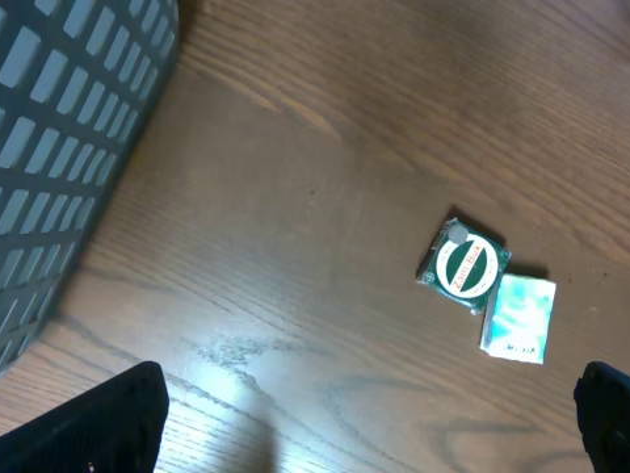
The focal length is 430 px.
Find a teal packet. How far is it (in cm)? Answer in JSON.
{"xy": [515, 333], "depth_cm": 37.7}
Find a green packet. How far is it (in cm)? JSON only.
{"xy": [462, 267], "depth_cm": 37.7}
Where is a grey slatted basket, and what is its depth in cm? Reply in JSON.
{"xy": [59, 65], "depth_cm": 21.0}
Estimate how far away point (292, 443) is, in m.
0.38
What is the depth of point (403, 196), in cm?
39.6
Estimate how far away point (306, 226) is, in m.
0.39
